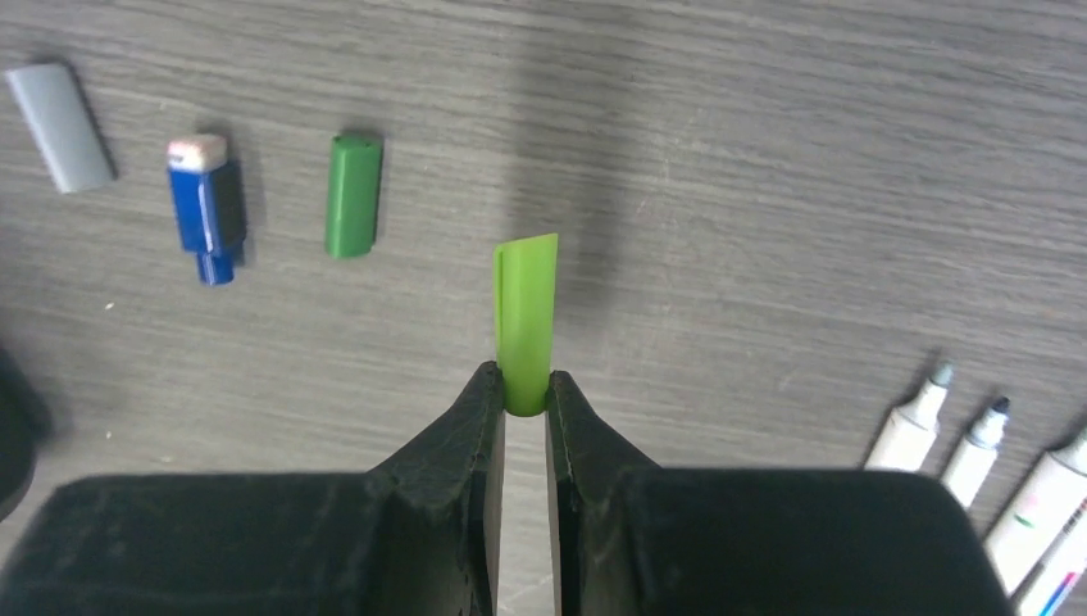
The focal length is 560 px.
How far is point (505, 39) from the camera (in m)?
0.129
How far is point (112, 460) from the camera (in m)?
0.206
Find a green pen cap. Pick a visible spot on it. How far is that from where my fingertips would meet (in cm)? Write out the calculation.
Where the fingertips would meet: at (525, 382), depth ≈ 14.9 cm
Green pen cap: at (526, 257), depth ≈ 11.8 cm
Ahead = object depth − fingertip depth = 11.8 − 14.9 = -3.1 cm
Right of the fingertips ≈ 0.1 cm
Down from the fingertips ≈ -3.0 cm
Straight-line distance = √(ahead² + right² + down²) = √((-3.1)² + 0.1² + (-3.0)²) = 4.3 cm
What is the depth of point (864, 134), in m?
0.133
